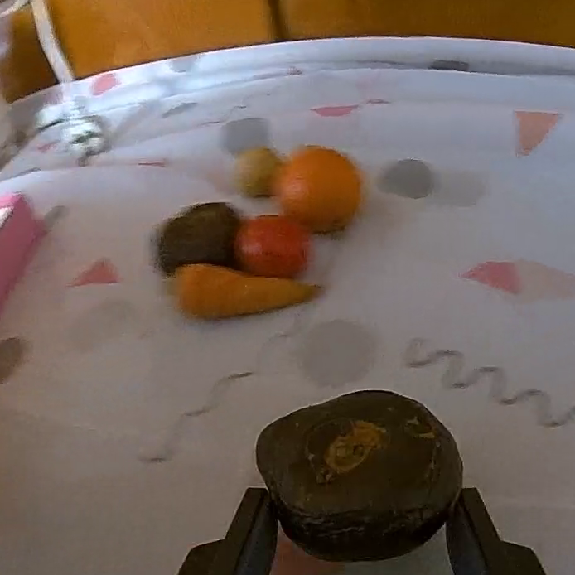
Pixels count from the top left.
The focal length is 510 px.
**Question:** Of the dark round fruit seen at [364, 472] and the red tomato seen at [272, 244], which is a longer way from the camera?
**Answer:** The red tomato, it's more distant.

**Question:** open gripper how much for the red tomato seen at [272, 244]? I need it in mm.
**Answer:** That'd be about 30 mm.

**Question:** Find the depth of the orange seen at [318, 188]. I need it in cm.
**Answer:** 20.8 cm or so.

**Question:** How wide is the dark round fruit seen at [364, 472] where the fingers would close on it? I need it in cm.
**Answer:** Probably around 4.3 cm.

